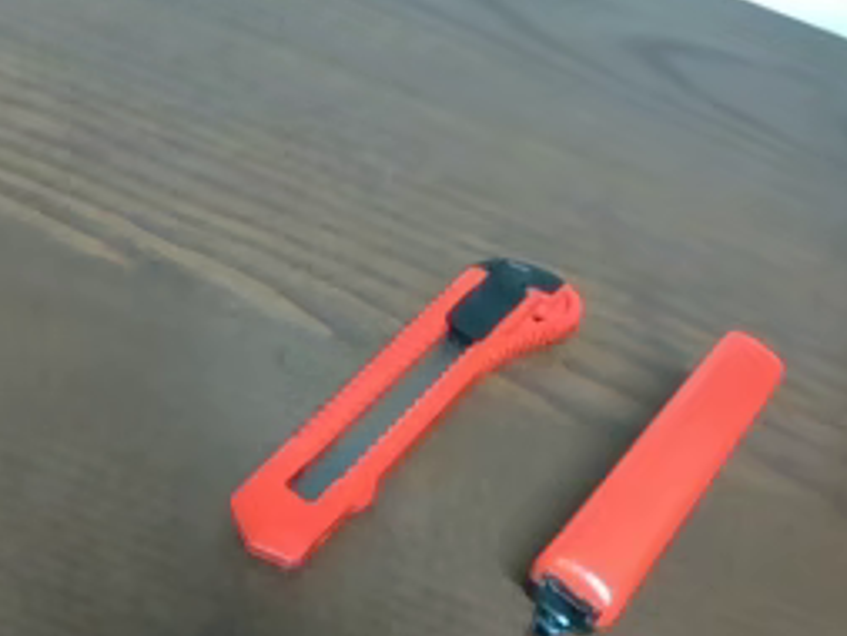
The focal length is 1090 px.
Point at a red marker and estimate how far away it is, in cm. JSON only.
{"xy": [587, 570], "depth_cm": 25.2}
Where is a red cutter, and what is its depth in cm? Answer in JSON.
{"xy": [507, 306], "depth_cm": 32.6}
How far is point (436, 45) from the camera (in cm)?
45.1
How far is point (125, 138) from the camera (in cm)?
35.5
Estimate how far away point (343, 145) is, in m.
0.386
